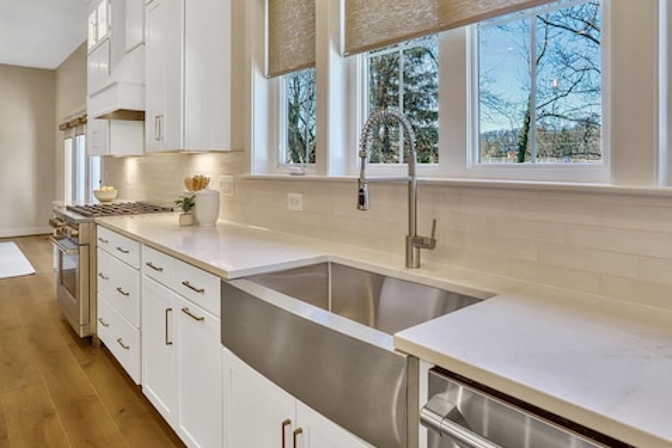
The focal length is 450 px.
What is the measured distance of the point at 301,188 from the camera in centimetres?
223

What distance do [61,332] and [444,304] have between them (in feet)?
10.5

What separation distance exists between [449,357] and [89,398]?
7.70 ft

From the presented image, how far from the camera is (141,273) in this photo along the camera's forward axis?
2281mm

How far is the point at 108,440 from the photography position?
211cm

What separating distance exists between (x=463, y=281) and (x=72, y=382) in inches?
94.6

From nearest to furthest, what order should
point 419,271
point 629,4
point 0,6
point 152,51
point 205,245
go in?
point 629,4
point 419,271
point 205,245
point 152,51
point 0,6

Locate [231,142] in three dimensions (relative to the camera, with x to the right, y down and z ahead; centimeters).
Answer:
(-65, -51, 277)

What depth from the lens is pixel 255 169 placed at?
2583 millimetres

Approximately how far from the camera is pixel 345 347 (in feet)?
3.47

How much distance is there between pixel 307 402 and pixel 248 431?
0.39 meters

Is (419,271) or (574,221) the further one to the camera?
(419,271)

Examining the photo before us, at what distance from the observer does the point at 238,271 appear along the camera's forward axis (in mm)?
1518

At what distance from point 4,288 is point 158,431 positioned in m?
3.50

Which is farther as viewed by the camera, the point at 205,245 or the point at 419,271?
the point at 205,245

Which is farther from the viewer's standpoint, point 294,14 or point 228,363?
point 294,14

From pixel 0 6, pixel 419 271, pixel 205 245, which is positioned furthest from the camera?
pixel 0 6

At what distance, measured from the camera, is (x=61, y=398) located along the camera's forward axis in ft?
8.10

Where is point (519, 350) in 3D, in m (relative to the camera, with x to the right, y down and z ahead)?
(0.35, 0.24, 0.88)

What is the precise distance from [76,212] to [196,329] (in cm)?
212

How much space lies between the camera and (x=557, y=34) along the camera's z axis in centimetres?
141

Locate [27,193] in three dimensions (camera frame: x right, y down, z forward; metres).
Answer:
(-5.42, -0.55, 7.78)

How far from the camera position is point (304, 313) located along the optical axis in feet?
3.90
